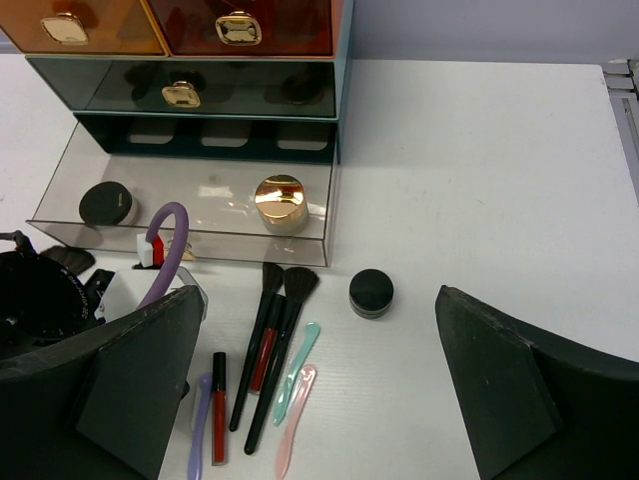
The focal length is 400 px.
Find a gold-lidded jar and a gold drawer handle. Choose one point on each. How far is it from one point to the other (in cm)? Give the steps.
Gold-lidded jar: at (281, 197), depth ≈ 43.3 cm
Gold drawer handle: at (238, 29), depth ≈ 33.8 cm
Gap across the image ≈ 13.9 cm
Depth gap = 43.3 - 33.8 = 9.5 cm
Total distance = √(gap across the image² + depth gap²) = √(13.9² + 9.5²) = 16.8 cm
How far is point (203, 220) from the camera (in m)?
0.489
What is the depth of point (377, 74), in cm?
57.6
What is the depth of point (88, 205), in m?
0.472
